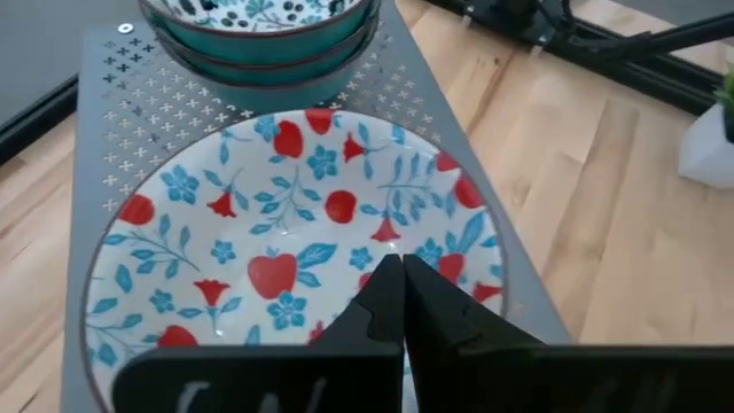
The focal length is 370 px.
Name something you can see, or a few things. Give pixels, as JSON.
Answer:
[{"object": "top red bowl", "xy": [297, 248]}]

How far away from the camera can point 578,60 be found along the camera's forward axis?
509 millimetres

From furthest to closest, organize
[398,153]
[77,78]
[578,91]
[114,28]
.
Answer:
1. [578,91]
2. [77,78]
3. [114,28]
4. [398,153]

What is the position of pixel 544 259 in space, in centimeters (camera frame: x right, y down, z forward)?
(17.4, 5.0, 37.1)

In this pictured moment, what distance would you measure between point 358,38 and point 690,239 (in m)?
0.433

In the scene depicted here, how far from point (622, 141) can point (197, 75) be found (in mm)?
485

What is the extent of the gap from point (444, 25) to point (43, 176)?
0.516 m

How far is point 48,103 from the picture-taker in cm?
38.9

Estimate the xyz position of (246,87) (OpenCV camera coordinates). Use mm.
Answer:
(-58, -57, 173)

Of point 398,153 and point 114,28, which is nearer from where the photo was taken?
point 398,153

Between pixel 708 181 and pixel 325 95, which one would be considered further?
pixel 708 181

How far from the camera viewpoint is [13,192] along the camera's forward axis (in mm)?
353

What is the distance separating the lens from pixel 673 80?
50.3cm

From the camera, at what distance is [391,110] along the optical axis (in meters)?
0.246

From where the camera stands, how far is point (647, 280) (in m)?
0.371

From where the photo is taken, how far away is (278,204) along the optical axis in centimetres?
15.4

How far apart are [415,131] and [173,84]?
0.528 feet

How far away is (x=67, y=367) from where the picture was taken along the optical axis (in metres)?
0.162
